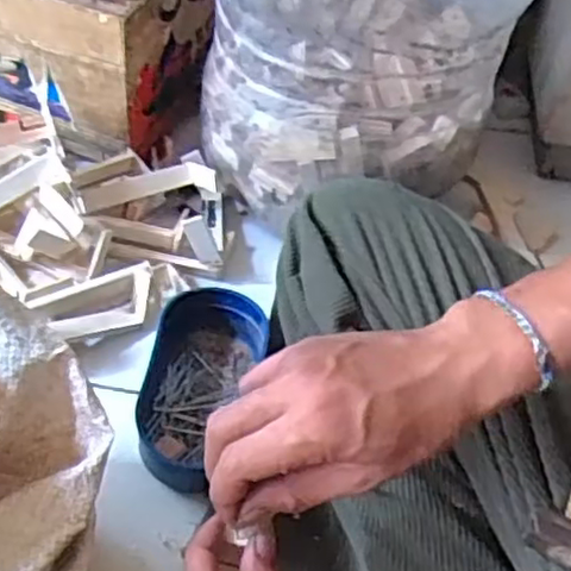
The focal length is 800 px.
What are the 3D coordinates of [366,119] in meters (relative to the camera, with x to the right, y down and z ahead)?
(0.059, -0.125, 0.622)

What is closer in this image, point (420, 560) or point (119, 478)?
point (420, 560)

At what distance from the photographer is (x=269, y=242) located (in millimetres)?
707

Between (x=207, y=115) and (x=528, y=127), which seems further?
(x=528, y=127)

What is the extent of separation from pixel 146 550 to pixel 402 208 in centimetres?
28.6

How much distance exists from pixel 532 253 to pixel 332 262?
0.252 metres

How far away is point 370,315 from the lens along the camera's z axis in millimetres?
521

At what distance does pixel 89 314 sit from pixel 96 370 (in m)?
0.046

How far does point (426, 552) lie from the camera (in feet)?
1.530

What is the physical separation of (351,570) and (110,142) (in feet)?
1.373

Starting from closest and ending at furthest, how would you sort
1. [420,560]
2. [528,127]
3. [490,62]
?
[420,560]
[490,62]
[528,127]

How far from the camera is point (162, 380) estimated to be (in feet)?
1.968

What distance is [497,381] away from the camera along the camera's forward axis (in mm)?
393

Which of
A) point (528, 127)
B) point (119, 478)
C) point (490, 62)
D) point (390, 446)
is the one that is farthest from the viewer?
point (528, 127)

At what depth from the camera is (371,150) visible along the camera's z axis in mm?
624

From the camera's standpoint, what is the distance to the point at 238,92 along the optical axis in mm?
638

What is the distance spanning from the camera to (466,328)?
0.411 m

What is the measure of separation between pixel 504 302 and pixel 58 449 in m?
0.245

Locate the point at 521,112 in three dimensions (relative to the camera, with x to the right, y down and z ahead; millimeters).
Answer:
(243, -181, 888)

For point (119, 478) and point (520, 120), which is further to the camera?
point (520, 120)

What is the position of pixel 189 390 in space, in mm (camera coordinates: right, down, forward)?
(-72, 79, 595)

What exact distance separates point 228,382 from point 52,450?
0.197 meters

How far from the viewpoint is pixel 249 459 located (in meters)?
0.378
